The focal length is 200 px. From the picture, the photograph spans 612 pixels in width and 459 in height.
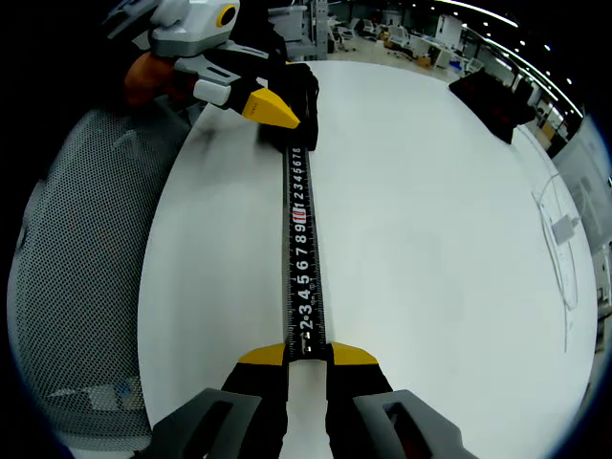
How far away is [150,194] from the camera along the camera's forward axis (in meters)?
0.187

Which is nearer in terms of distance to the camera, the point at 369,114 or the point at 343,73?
the point at 369,114

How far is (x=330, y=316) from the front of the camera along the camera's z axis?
0.432 ft

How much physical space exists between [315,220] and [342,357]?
0.312 feet

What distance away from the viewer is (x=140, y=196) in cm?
17.4

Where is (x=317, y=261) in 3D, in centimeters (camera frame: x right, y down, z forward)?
(0.7, 1.2, 13.0)

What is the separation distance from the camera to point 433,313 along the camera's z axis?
0.415ft

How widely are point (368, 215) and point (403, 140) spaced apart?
119 mm

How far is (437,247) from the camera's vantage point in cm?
14.6

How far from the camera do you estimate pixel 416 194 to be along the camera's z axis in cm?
16.5

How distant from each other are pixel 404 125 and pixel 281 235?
207mm

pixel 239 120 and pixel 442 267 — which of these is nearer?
pixel 442 267

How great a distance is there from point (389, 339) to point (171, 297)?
17.5cm

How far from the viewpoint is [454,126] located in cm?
21.1

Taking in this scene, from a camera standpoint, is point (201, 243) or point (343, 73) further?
point (343, 73)

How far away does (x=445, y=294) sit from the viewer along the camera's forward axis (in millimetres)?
131

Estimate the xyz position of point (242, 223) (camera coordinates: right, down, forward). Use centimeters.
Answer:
(-5.4, -1.6, 16.2)

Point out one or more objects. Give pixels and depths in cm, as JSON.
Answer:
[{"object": "blade", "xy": [301, 240], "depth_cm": 13.5}]
